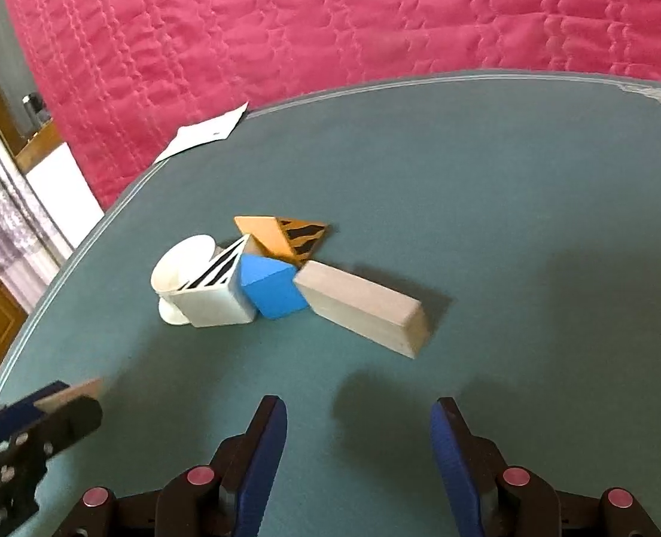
<question>I need the actual distance from the spot at pixel x=252, y=278 to the spot at pixel x=292, y=490, not the on-screen one.
[a] 63 millimetres [b] 40 millimetres [c] 99 millimetres [d] 156 millimetres</question>
<answer>c</answer>
<question>Tell me the distance from the viewpoint to the spot at pixel x=292, y=490.
[a] 124 millimetres [b] 507 millimetres [c] 250 millimetres</question>
<answer>a</answer>
<question>Compare the depth of the spot at pixel x=571, y=150 and the spot at pixel x=374, y=504; which is closer to the camera?
[a] the spot at pixel x=374, y=504 [b] the spot at pixel x=571, y=150</question>
<answer>a</answer>
<question>What depth does the camera see the spot at pixel x=155, y=346 at?
[a] 211 millimetres [b] 105 millimetres</question>
<answer>a</answer>
<question>Measured from the camera, is the spot at pixel x=252, y=278 farther than the spot at pixel x=292, y=197?
[a] No [b] Yes</question>
<answer>a</answer>
